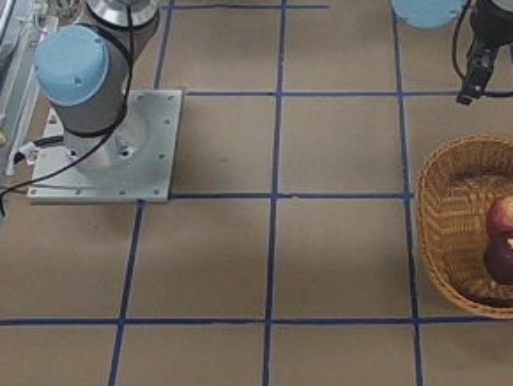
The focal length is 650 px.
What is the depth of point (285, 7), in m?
1.417
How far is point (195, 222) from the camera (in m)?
1.154
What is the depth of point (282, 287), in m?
1.090
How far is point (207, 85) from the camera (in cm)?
131.1
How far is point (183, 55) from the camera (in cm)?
135.1
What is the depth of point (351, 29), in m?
1.388
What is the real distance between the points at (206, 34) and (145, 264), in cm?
53.9
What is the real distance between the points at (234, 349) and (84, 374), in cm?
23.6
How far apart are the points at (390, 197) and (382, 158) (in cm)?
8.6
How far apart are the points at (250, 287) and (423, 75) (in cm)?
56.7
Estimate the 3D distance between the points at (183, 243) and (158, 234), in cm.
4.9
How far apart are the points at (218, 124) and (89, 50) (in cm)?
29.4
